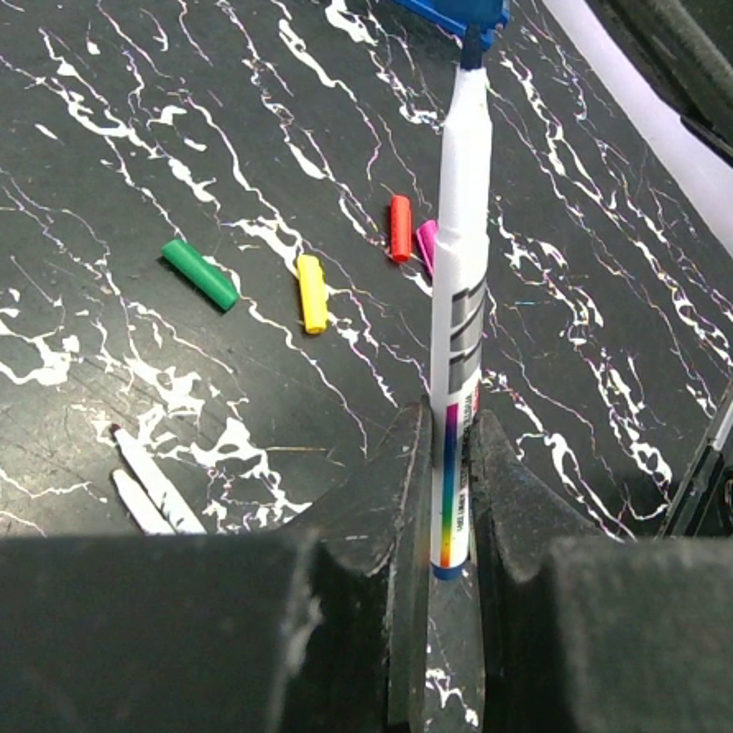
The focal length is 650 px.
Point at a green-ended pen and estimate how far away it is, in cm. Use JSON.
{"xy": [212, 281], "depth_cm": 31.7}
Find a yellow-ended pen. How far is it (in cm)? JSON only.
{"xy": [311, 273], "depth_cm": 34.9}
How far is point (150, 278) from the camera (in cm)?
30.9
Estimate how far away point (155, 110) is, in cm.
34.0
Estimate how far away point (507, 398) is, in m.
0.412
